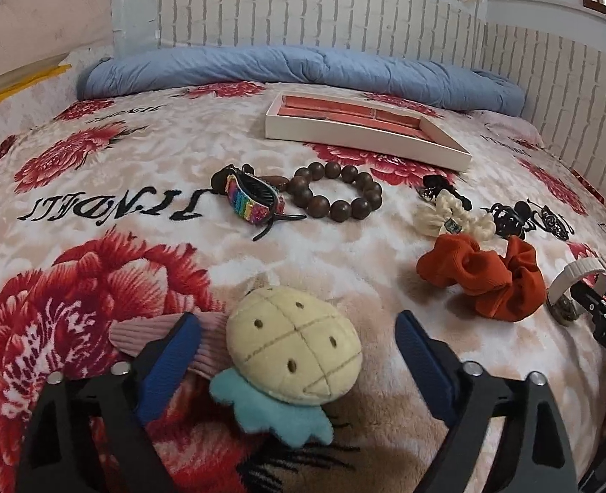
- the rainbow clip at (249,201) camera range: 8 inches
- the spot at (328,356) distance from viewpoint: 4 inches
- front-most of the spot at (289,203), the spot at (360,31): the spot at (289,203)
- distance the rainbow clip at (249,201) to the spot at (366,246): 4 inches
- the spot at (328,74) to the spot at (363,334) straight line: 36 inches
